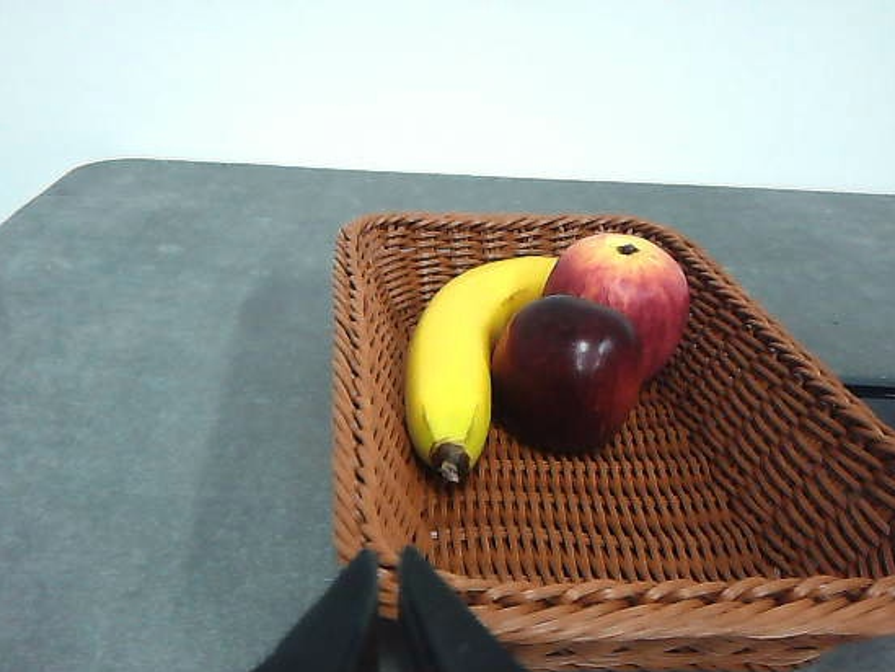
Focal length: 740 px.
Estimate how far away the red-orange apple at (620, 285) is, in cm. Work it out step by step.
Real span ≈ 6.7 cm
Edges: (573, 245), (680, 337)
Span in the image = √((680 - 573)² + (337 - 245)²) = 141 px
Distance = focal length · real span / span in the image = 740 · 6.7 / 141 = 35.2 cm
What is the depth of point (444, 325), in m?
0.34
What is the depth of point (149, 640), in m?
0.25
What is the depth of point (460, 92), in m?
0.67
